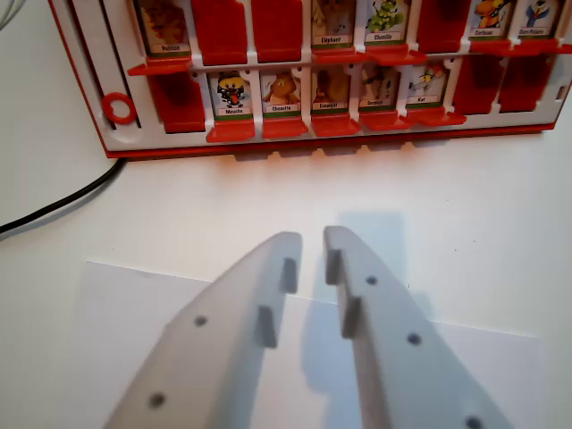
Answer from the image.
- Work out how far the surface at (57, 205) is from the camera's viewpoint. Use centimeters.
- Roughly 19.4 cm from the viewpoint.
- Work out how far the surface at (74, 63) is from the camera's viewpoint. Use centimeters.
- Roughly 17.2 cm from the viewpoint.
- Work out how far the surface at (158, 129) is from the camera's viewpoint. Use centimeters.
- Roughly 19.6 cm from the viewpoint.
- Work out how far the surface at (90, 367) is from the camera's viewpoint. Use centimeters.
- Roughly 18.7 cm from the viewpoint.
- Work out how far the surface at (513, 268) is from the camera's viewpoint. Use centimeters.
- Roughly 20.3 cm from the viewpoint.
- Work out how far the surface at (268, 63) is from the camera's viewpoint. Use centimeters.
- Roughly 17.9 cm from the viewpoint.
